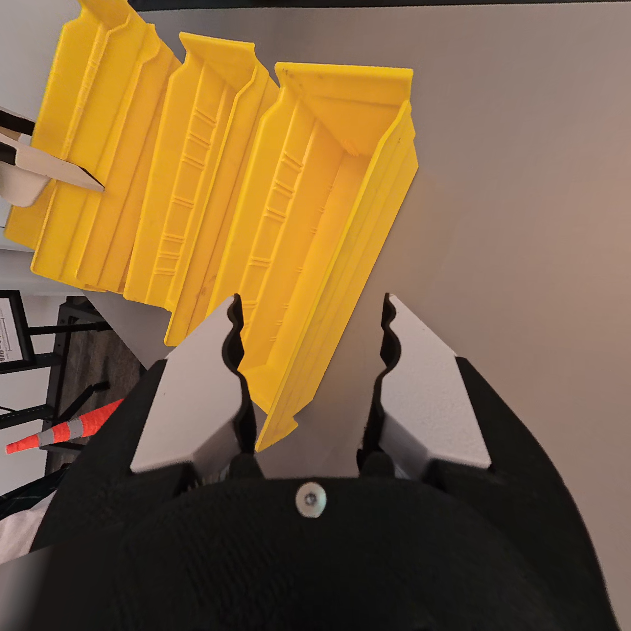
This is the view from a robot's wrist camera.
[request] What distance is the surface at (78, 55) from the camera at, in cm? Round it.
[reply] The camera sees the surface at (78, 55) at a depth of 29 cm.
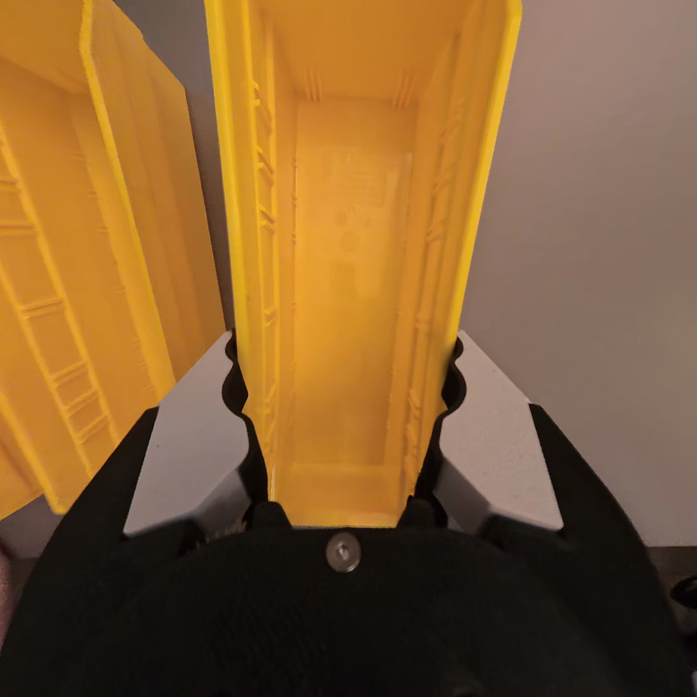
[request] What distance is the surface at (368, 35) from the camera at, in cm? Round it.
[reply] The camera sees the surface at (368, 35) at a depth of 13 cm.
